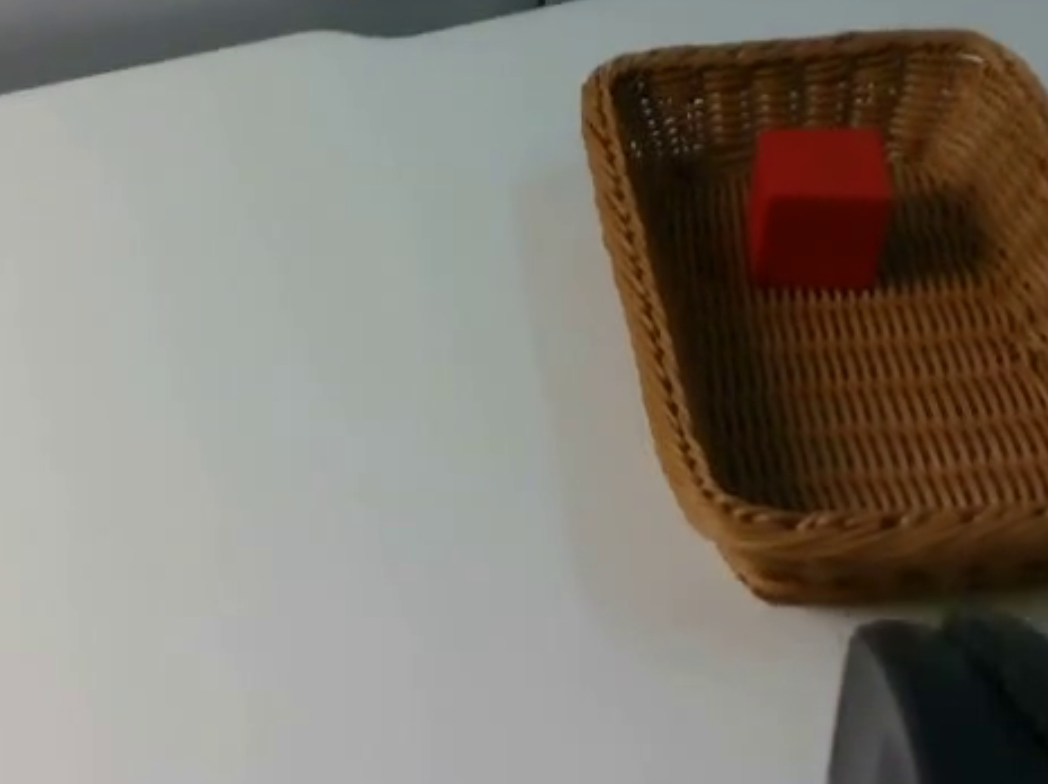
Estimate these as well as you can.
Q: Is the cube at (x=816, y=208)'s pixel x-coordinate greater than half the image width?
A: Yes.
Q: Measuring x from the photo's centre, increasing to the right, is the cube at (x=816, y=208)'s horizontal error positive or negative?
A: Positive.
